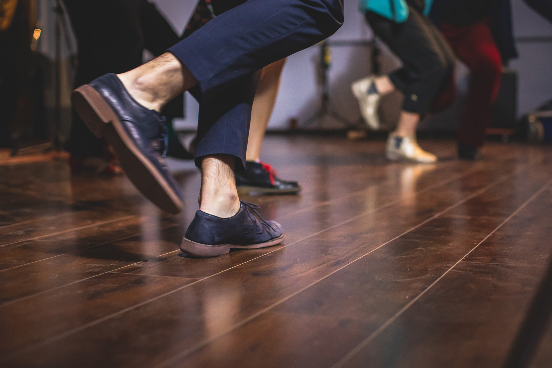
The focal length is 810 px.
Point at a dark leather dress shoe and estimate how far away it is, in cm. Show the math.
Pixel: (131, 137)
Opposite edges: (92, 81), (180, 209)
Size in pixels = sqrt((180 - 92)**2 + (209 - 81)**2) = 155 px
True size ~ 27.5 cm
Distance from the camera = focal length * true size / size in pixels = 810 * 27.5 / 155 = 143.7 cm
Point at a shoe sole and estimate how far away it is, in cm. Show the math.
Pixel: (124, 148)
Opposite edges: (77, 89), (176, 212)
Size in pixels = sqrt((176 - 77)**2 + (212 - 89)**2) = 158 px
True size ~ 27.9 cm
Distance from the camera = focal length * true size / size in pixels = 810 * 27.9 / 158 = 143.0 cm
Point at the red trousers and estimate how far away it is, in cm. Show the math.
Pixel: (480, 78)
Opposite edges: (473, 24), (476, 146)
Size in pixels = sqrt((476 - 473)**2 + (146 - 24)**2) = 122 px
True size ~ 52.8 cm
Distance from the camera = focal length * true size / size in pixels = 810 * 52.8 / 122 = 350.6 cm
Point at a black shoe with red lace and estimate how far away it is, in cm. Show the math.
Pixel: (263, 180)
Opposite edges: (235, 174), (300, 189)
Size in pixels = sqrt((300 - 235)**2 + (189 - 174)**2) = 67 px
True size ~ 18.9 cm
Distance from the camera = focal length * true size / size in pixels = 810 * 18.9 / 67 = 228.5 cm
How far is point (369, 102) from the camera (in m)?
3.649
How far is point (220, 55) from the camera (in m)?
1.491
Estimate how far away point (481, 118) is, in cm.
349.7
